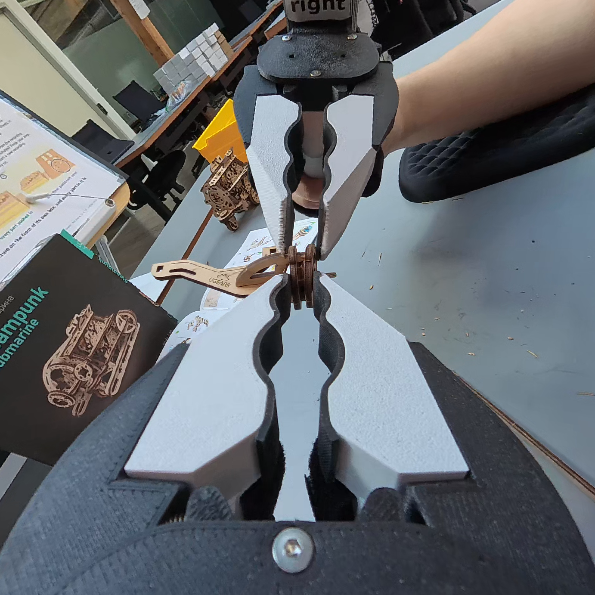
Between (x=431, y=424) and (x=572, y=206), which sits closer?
(x=431, y=424)

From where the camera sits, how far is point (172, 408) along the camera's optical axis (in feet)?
0.251

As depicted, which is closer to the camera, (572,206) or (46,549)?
(46,549)

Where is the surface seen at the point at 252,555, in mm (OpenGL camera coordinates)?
(-6, -37, -49)

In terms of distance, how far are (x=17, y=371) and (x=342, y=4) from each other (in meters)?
0.378

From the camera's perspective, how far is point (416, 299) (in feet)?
0.912

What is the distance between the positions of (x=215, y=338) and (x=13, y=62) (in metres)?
5.737

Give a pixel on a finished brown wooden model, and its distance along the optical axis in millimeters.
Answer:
[228,186], 539 millimeters

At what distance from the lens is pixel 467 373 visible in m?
0.218

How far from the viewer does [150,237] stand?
344.9 cm

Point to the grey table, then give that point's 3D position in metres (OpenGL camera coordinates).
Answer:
[517, 298], at (0.149, -0.002, -0.233)

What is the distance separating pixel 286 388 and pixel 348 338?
20.7 centimetres

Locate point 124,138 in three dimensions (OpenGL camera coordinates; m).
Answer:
(-2.457, 2.228, -5.071)

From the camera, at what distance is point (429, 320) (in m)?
0.258

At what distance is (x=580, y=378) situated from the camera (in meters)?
0.183

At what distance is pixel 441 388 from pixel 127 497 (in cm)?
6.8

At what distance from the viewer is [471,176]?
12.55 inches

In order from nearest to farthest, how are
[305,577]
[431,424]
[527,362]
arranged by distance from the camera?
[305,577] < [431,424] < [527,362]

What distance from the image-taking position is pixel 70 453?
0.221ft
